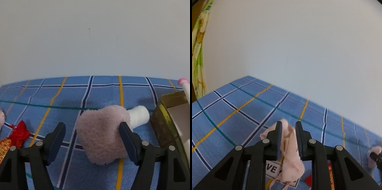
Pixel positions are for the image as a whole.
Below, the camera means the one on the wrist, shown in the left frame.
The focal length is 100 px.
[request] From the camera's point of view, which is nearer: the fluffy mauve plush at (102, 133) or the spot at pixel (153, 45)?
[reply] fluffy mauve plush at (102, 133)
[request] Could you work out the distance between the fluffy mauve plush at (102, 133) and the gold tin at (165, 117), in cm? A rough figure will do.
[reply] 10
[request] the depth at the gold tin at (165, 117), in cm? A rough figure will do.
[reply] 12
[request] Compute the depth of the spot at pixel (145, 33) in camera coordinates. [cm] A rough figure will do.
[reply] 19
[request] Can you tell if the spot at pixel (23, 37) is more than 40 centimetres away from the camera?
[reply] no
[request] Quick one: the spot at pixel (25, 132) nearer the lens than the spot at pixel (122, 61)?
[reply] yes
